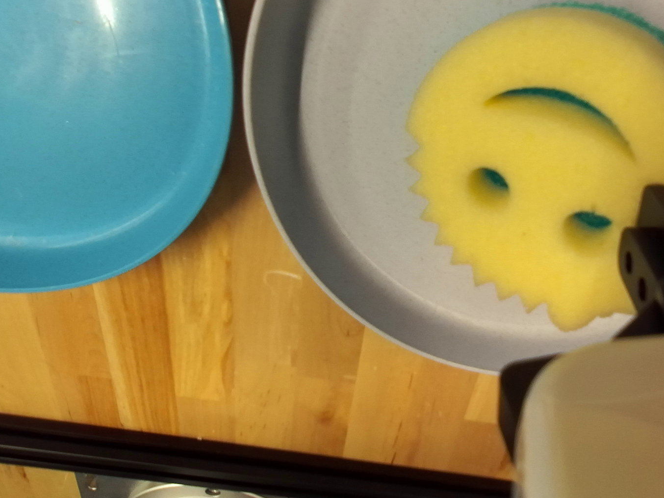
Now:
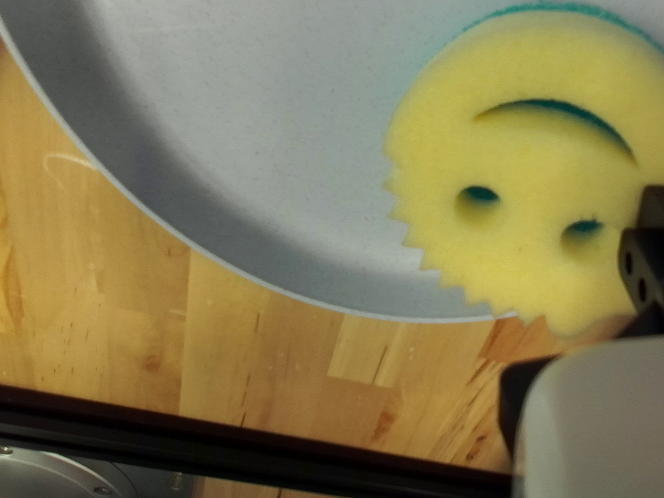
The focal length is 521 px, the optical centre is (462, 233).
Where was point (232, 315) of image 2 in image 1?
[391, 377]
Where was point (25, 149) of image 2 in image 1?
[252, 269]
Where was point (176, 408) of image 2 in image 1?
[341, 452]
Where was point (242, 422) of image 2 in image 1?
[392, 460]
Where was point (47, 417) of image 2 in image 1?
[240, 463]
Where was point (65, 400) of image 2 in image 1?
[256, 449]
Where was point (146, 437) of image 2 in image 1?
[321, 476]
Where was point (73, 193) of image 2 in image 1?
[282, 297]
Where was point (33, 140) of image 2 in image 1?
[259, 263]
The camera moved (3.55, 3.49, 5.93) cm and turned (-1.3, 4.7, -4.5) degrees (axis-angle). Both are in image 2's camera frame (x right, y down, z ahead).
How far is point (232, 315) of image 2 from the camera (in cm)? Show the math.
In image 1: (391, 377)
Lens distortion: small
Without the rotation = (391, 377) rotated by (1.3, -4.7, 4.5) degrees = (337, 359)
Disparity in x = 337 - 232 = 105 px
Pixels from centre = 337 - 462 = -125 px
Depth = (focal length · move right - pixels from centre · move ahead) / disparity = (521 · 3.55 - (-125) · 5.93) / 105 = (1849.55 - (-741.25)) / 105 = 2590.8 / 105 = 24.7 cm
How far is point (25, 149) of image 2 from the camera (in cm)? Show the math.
In image 1: (252, 269)
Lens distortion: small
Without the rotation = (252, 269) rotated by (1.3, -4.7, 4.5) degrees = (199, 239)
Disparity in x = 199 - 25 = 174 px
Pixels from centre = 199 - 462 = -263 px
Depth = (focal length · move right - pixels from centre · move ahead) / disparity = (521 · 3.55 - (-263) · 5.93) / 174 = (1849.55 - (-1559.59)) / 174 = 3409.14 / 174 = 19.6 cm
